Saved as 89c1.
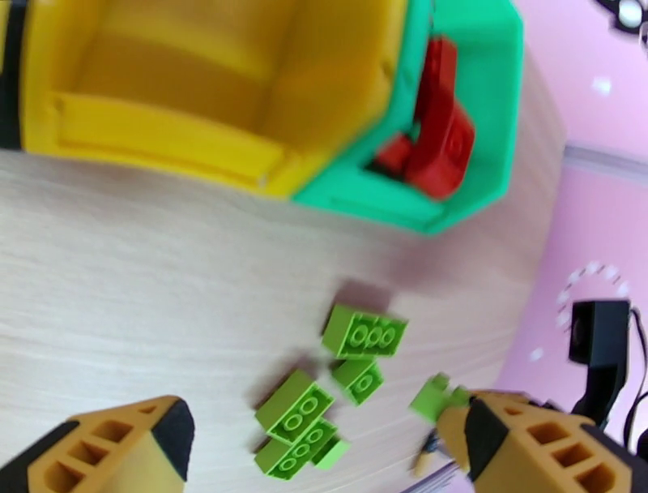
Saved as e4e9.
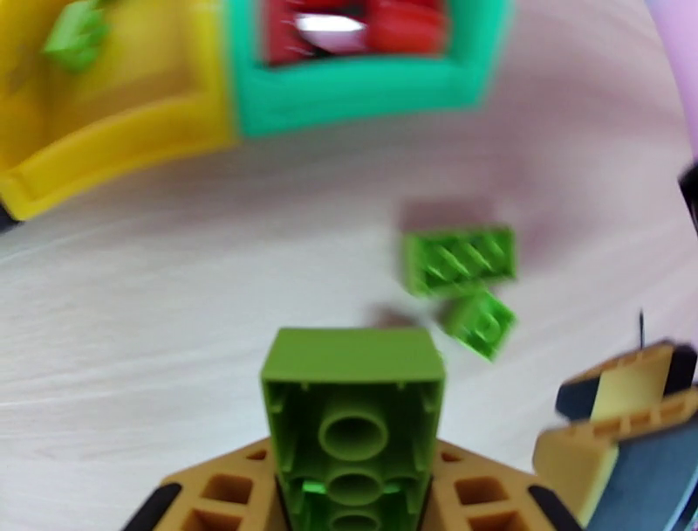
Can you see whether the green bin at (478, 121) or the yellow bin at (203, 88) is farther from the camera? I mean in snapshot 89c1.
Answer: That's the green bin.
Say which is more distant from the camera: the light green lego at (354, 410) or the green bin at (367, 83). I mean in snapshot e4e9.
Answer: Looks like the green bin.
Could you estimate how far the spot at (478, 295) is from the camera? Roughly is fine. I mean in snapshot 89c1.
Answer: Roughly 374mm.
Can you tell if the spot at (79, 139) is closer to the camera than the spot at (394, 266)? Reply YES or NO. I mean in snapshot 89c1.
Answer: YES.
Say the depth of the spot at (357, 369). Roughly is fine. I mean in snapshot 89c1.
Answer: The camera is 239mm from the spot at (357, 369).
